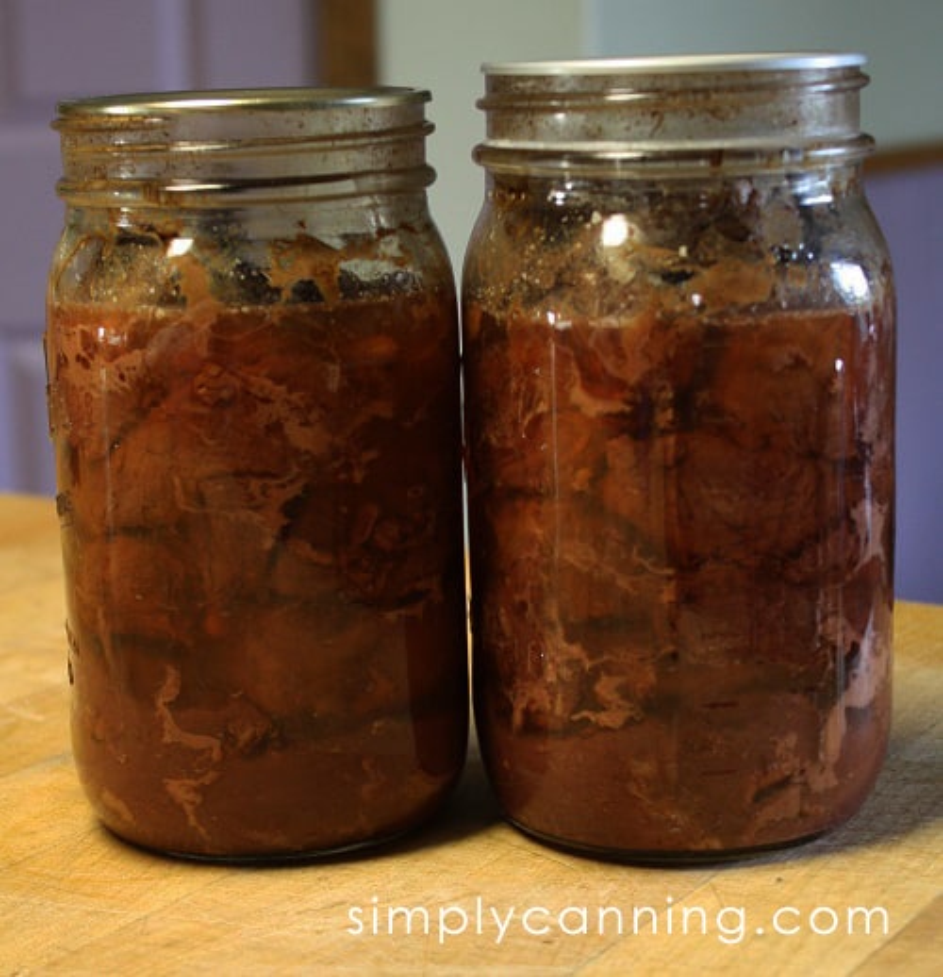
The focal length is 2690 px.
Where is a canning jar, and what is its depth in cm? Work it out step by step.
Position in the image: (678, 455)
Opposite edges: (678, 59), (683, 857)
Apparent size = √((683 − 678)² + (857 − 59)²) = 798 px
Actual size ≈ 18.0 cm
Distance = focal length × actual size / apparent size = 2690 × 18.0 / 798 = 60.7 cm
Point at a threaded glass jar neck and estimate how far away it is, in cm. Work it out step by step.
Position in the image: (672, 114)
Opposite edges: (487, 121), (857, 106)
Apparent size = √((857 − 487)² + (121 − 106)²) = 370 px
Actual size ≈ 8.1 cm
Distance = focal length × actual size / apparent size = 2690 × 8.1 / 370 = 58.9 cm
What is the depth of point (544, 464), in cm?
61.2
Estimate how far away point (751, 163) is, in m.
0.591
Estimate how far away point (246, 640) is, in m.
0.613
